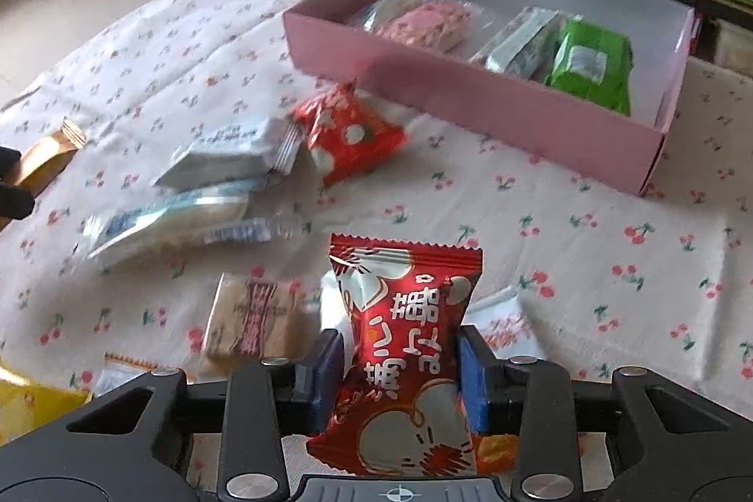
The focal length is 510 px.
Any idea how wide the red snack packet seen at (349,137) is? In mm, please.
43 millimeters
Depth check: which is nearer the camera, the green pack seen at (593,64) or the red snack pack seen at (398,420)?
The red snack pack
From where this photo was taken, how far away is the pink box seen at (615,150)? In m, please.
0.248 meters
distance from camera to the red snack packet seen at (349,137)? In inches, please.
10.6 inches
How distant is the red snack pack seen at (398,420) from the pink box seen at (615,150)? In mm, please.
193 millimeters
